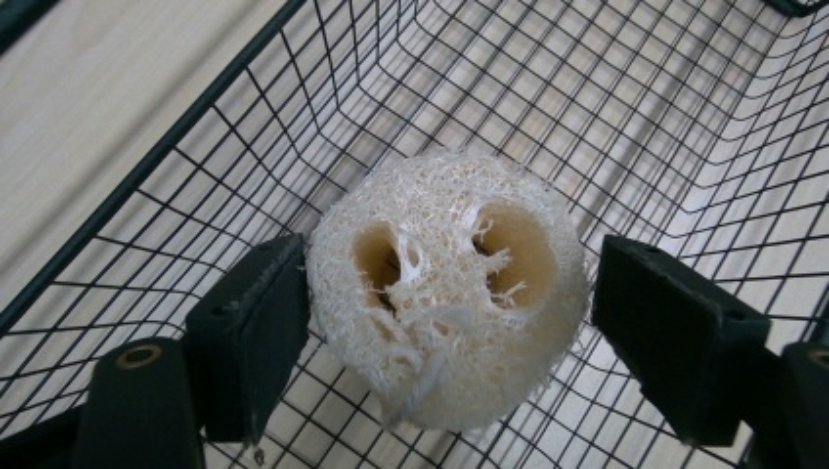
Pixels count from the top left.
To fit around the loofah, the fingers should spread 2.3 inches.
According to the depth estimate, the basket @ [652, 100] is 7.6 inches from the camera.
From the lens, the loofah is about 3.6 inches away.
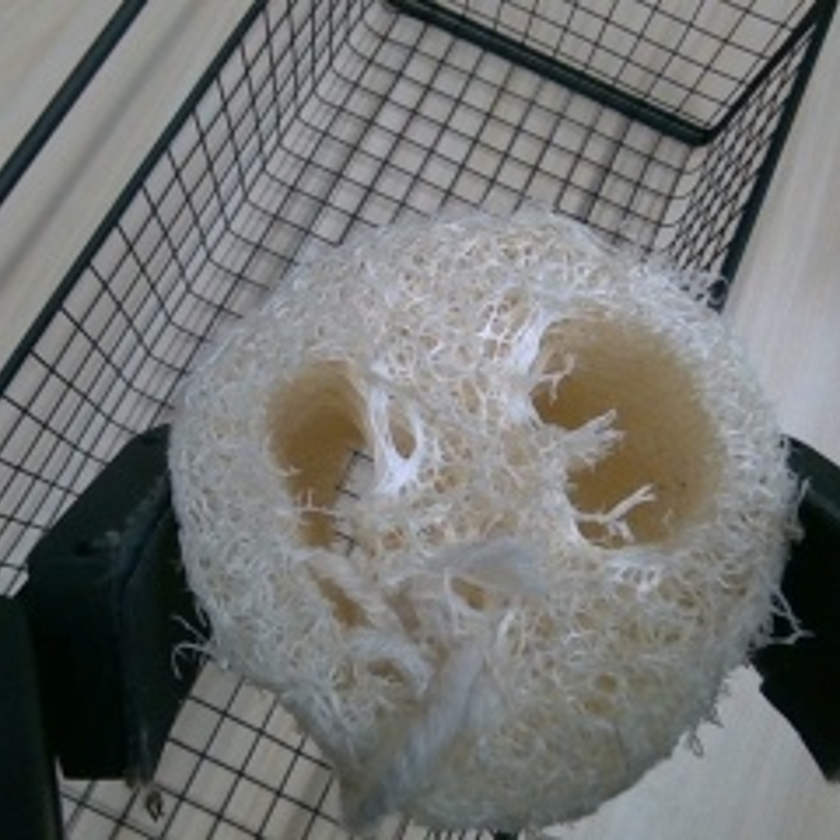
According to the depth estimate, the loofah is 2.4 inches from the camera.
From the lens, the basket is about 11.6 inches away.
